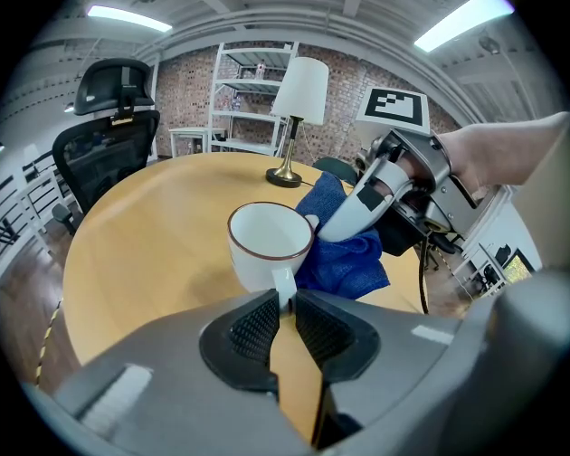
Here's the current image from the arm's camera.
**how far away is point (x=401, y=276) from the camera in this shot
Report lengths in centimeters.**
Depth: 23.0 centimeters.

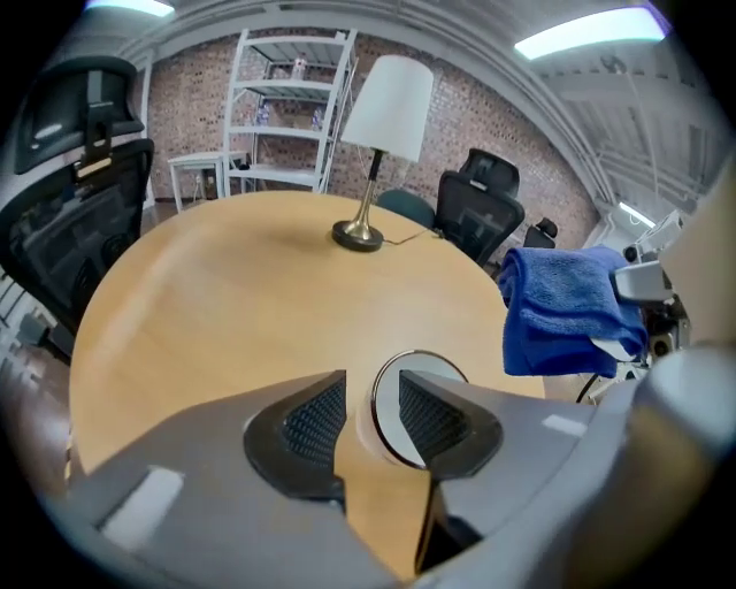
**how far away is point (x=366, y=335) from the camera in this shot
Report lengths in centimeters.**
Depth: 23.4 centimeters.

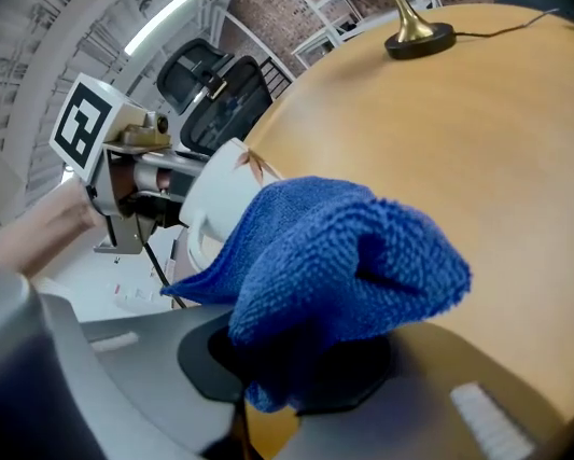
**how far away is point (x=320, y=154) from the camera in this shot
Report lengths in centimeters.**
Depth: 20.1 centimeters.

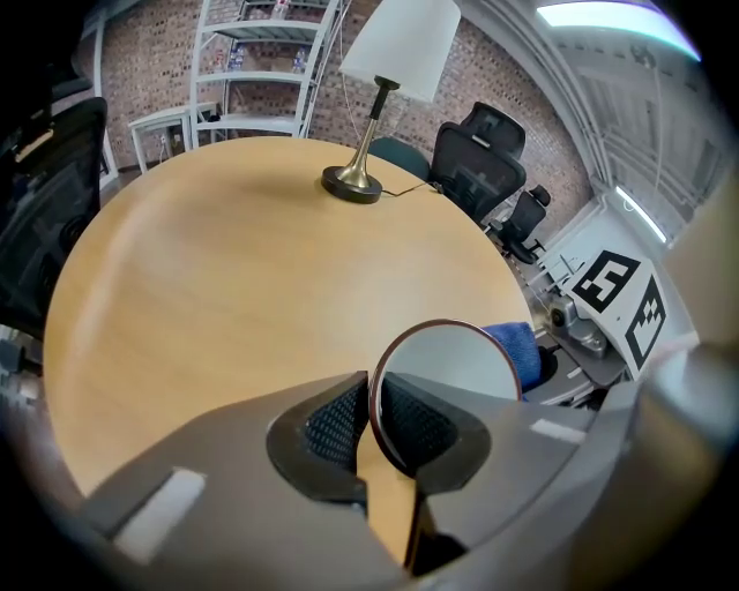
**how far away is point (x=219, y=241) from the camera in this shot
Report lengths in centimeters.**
Depth: 17.1 centimeters.

